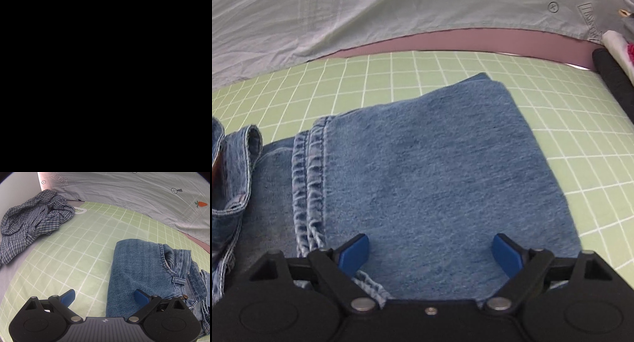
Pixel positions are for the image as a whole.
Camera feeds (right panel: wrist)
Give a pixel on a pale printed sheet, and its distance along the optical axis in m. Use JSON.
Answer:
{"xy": [397, 2], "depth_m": 0.316}

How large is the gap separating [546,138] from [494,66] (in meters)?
0.18

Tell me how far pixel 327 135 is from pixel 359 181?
55 millimetres

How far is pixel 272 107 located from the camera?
0.28 meters

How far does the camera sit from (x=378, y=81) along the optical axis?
1.016 ft

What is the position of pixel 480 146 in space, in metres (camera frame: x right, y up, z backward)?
(0.046, 0.020, -0.180)

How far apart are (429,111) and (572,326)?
0.18m

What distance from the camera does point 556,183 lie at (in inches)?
6.48

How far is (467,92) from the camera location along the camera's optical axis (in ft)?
0.64

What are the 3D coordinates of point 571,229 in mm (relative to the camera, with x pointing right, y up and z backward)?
(109, -42, -142)

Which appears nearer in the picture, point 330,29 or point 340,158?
point 340,158

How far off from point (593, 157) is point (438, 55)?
0.29m

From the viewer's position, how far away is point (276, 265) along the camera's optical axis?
71mm

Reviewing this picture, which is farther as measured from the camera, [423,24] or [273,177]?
[423,24]

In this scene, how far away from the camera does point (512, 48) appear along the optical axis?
1.295ft

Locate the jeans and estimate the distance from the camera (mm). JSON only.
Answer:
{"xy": [435, 176], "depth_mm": 172}

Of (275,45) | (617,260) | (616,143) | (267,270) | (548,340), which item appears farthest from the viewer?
(275,45)

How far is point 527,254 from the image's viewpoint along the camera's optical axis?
0.09 meters

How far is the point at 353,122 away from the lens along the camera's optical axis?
0.656 feet
